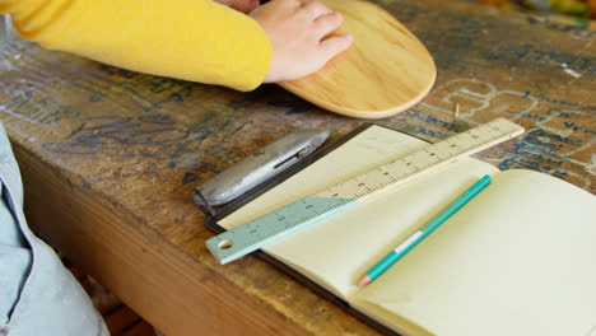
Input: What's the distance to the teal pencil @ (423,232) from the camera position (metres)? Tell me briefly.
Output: Depth: 0.623 m.
